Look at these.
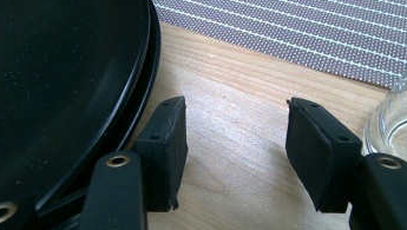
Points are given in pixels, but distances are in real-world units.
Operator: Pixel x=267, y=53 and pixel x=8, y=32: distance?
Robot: 0.139 metres
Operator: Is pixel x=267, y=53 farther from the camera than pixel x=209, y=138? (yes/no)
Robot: yes
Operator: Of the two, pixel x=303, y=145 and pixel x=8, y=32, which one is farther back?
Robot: pixel x=8, y=32
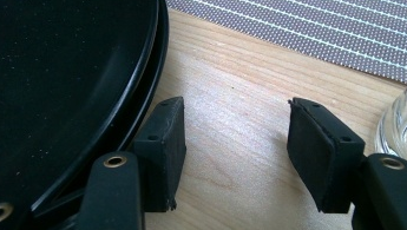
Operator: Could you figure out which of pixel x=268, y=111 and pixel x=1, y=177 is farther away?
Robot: pixel x=268, y=111
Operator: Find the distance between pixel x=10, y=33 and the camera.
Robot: 0.124 metres
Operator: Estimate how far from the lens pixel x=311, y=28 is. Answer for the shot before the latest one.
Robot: 0.150 metres
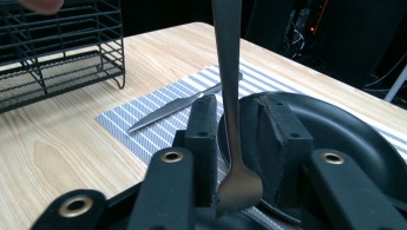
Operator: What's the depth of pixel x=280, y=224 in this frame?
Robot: 0.231 metres
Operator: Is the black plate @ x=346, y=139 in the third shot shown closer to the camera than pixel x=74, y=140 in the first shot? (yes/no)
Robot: no
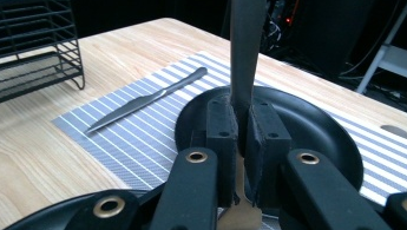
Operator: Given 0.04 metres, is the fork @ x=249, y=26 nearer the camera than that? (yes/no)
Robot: no
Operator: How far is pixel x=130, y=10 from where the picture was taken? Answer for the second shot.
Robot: 0.109 metres
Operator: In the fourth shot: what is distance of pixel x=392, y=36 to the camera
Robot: 1.380 metres
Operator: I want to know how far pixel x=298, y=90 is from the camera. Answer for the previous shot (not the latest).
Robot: 0.430 metres
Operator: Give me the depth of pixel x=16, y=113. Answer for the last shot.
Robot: 0.322 metres
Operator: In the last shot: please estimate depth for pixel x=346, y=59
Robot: 1.430 metres
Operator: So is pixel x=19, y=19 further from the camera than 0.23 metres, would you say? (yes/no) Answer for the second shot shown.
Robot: no
